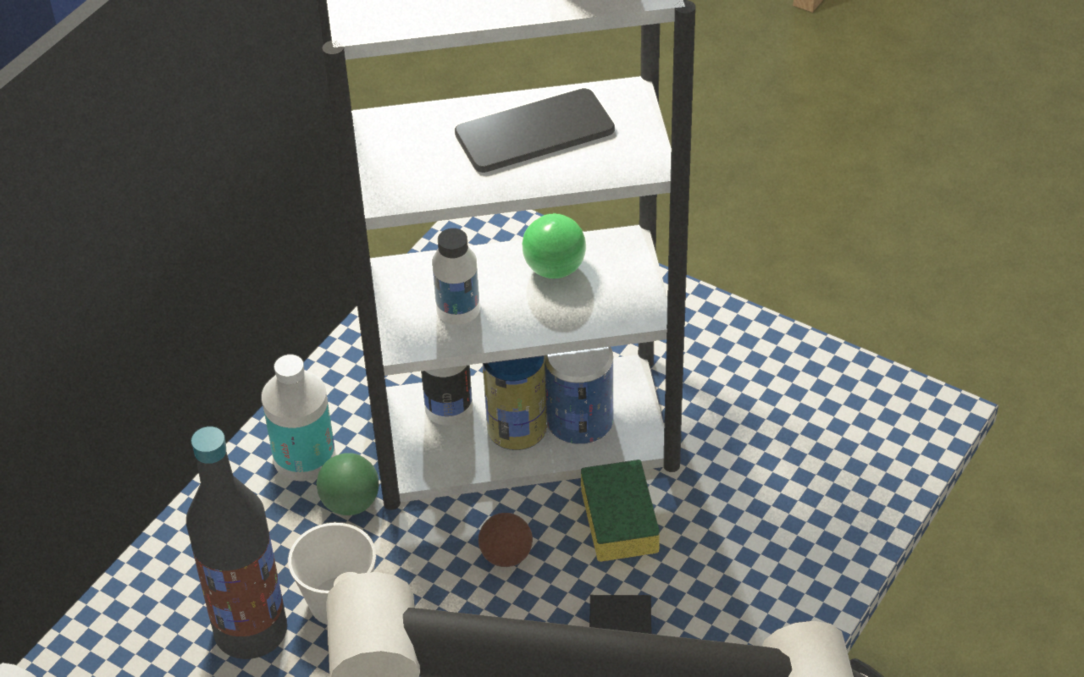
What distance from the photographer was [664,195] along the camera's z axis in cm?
348.6

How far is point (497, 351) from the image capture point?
2.081m

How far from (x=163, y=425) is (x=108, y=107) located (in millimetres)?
498

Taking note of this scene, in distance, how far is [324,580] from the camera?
7.074 ft

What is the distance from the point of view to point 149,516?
8.664 feet

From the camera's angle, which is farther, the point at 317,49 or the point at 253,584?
the point at 317,49

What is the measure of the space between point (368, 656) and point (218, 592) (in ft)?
1.503

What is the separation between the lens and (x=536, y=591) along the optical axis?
2147 mm

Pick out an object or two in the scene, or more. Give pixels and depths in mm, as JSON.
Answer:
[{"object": "cup", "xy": [329, 561], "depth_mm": 2145}, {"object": "block", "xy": [621, 613], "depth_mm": 2094}]

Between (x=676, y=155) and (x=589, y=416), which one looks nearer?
(x=676, y=155)

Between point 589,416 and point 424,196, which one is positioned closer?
point 424,196

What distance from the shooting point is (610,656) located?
5.357 ft

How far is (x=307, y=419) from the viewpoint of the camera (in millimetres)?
2187

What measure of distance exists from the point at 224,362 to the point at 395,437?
18.06 inches

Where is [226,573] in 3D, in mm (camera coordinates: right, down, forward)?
(-304, 226, 1992)

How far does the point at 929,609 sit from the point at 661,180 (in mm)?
1168

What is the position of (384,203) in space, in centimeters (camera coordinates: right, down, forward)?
(-14.7, -12.6, 193.5)

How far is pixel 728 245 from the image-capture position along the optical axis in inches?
133.87
